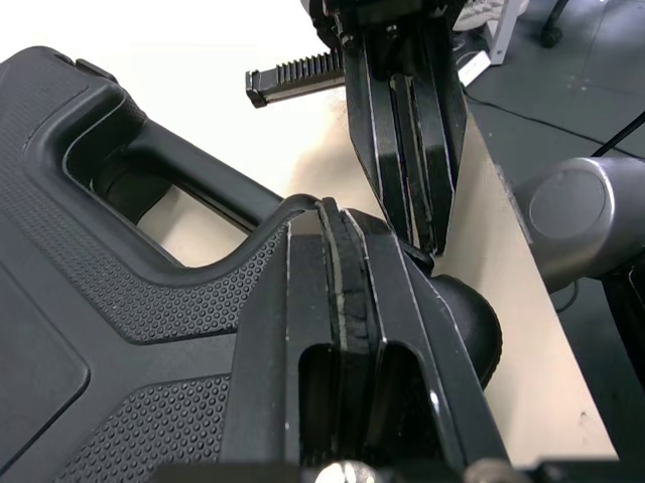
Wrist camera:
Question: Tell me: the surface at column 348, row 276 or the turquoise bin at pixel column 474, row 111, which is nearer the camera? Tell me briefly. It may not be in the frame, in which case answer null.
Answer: null

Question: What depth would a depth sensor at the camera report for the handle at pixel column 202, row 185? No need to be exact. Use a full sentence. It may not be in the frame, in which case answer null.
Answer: From the viewpoint of this photo, the handle at pixel column 202, row 185 is 157 millimetres away.

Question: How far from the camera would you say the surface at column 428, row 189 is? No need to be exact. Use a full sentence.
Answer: From the lens, the surface at column 428, row 189 is about 119 millimetres away.

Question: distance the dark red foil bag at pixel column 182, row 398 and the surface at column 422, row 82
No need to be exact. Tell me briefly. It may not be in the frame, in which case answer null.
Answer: null

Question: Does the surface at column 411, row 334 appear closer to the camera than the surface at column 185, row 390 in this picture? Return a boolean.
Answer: true

